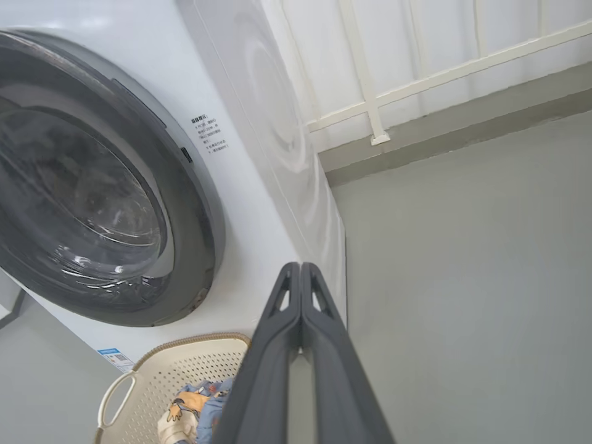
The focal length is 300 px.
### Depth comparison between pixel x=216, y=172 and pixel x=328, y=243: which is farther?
That would be pixel x=328, y=243.

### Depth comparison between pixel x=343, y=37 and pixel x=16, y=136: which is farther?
That would be pixel x=343, y=37.

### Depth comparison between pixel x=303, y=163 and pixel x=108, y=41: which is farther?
That would be pixel x=303, y=163.

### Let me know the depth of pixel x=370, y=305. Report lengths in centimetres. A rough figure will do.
Approximately 66 cm.

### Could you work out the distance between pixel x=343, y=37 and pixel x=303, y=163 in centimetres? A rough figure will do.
Roughly 70 cm in a straight line.

